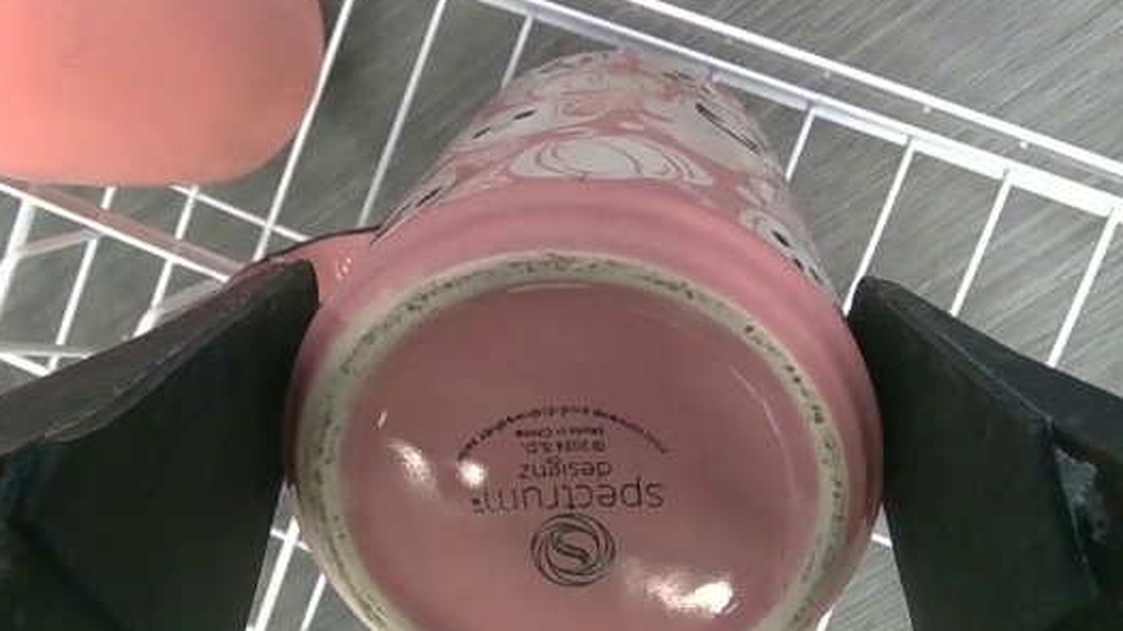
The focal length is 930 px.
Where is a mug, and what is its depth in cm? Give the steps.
Pixel: (582, 431)
Opposite edges: (302, 521), (832, 291)
Size in pixels = sqrt((832 - 302)^2 + (521 - 291)^2) = 578 px
Real size: about 7.4 cm
Distance = focal length * real size / size in pixels = 930 * 7.4 / 578 = 11.9 cm
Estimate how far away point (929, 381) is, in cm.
11.1
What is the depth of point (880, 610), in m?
0.273
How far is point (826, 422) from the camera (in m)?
0.108
